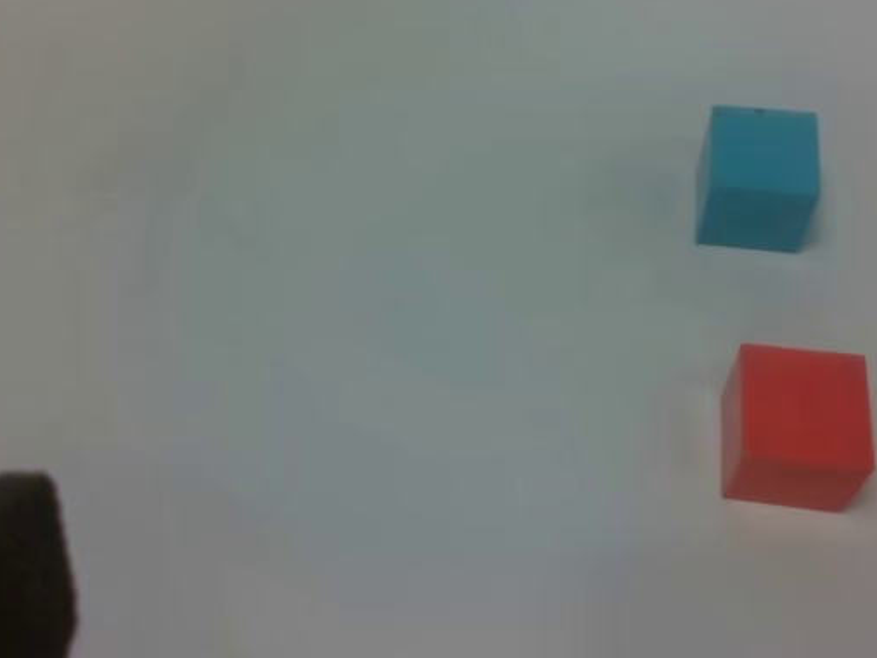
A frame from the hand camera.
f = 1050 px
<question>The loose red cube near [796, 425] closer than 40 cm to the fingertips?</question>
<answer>yes</answer>
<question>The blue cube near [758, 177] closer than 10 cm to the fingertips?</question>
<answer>no</answer>
